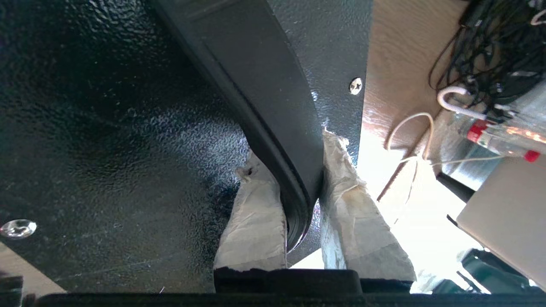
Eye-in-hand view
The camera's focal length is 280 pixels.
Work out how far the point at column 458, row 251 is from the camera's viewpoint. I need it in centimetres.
191.3 cm
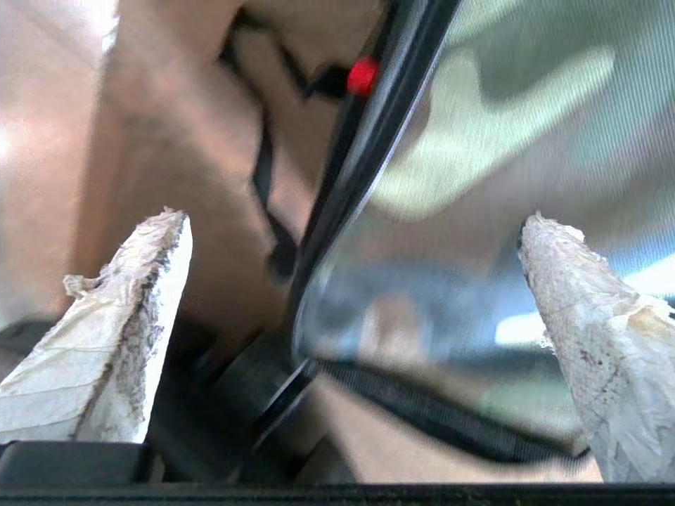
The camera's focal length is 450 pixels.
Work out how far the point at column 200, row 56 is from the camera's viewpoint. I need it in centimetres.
49.1 cm
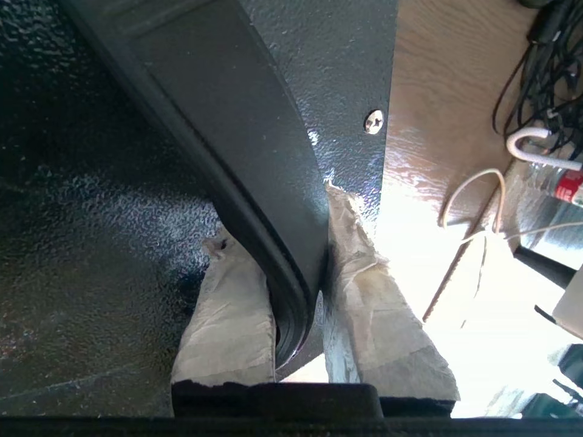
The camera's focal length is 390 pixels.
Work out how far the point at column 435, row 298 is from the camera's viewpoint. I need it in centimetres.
84.3 cm
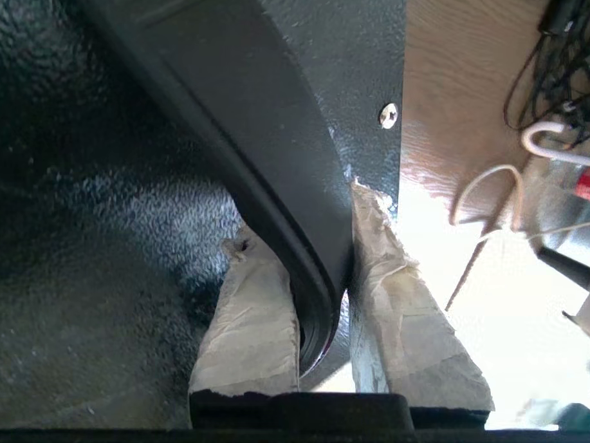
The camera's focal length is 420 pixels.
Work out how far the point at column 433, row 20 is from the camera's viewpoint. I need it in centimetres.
50.5 cm
